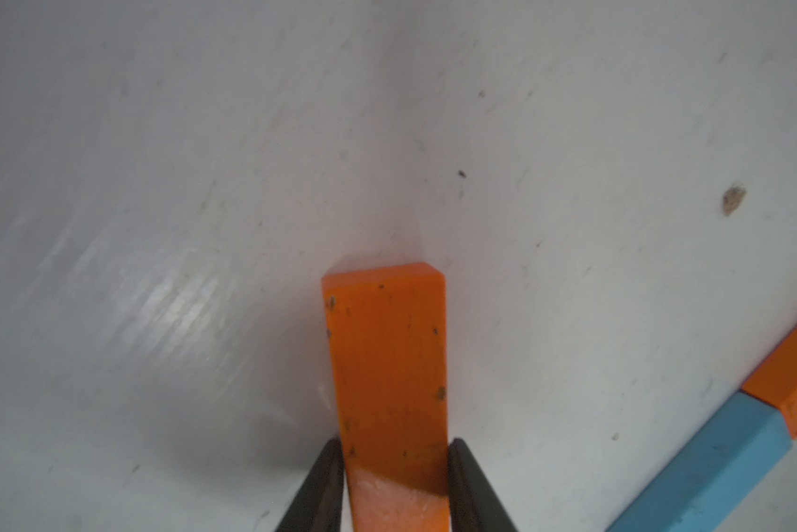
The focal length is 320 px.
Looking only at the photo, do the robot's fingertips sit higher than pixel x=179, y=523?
Yes
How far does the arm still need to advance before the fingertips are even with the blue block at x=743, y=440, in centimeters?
2.3 centimeters
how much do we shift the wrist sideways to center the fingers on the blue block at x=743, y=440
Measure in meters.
0.151 meters to the right
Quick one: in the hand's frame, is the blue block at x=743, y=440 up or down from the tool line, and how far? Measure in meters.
0.030 meters down
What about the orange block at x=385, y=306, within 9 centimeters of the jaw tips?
Yes
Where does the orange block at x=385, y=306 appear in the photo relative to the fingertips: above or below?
Above
